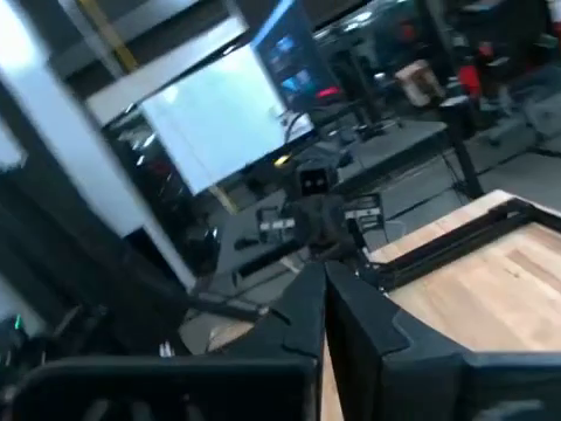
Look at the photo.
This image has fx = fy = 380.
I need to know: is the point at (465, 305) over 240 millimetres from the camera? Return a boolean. True
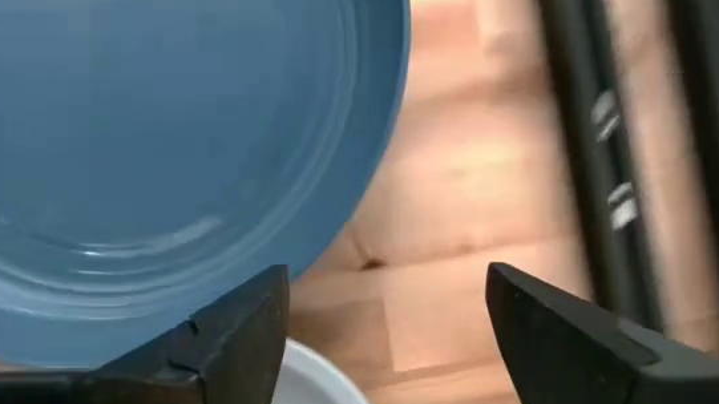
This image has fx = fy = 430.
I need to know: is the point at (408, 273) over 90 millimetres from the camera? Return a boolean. True
